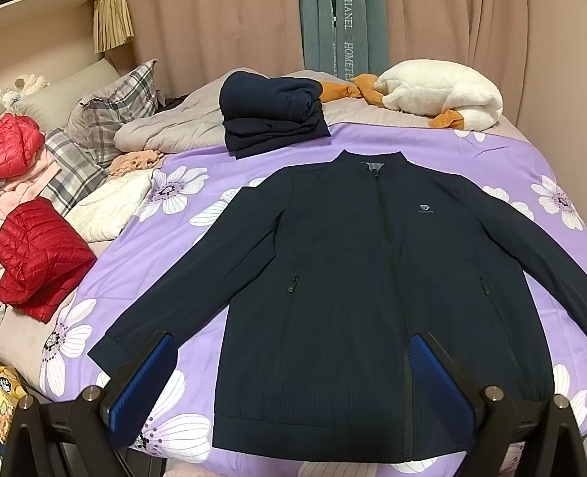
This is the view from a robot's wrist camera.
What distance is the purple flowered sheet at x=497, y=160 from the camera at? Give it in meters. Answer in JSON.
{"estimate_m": 0.657}
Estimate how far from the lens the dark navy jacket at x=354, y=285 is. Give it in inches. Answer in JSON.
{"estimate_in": 15.7}
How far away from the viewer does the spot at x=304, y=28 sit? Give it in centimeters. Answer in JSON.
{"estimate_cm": 109.8}
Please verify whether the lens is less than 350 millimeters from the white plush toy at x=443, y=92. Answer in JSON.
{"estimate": false}
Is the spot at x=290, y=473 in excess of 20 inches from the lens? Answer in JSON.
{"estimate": false}
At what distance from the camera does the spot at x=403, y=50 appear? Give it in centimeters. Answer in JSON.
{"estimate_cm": 109.3}
